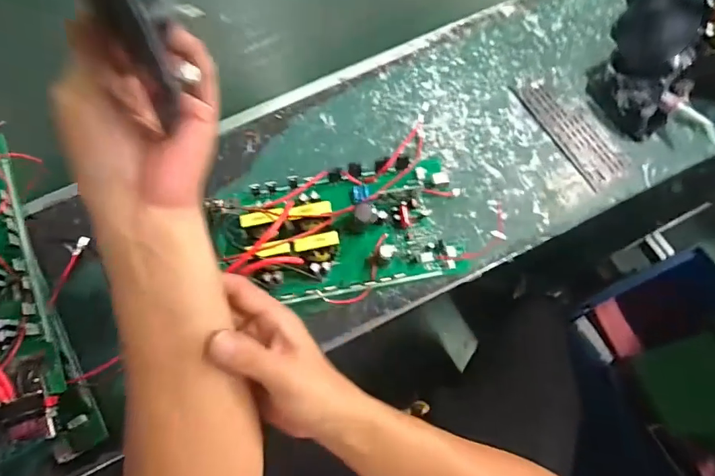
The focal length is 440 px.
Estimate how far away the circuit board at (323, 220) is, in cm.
43.1
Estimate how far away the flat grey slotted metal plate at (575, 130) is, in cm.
49.5
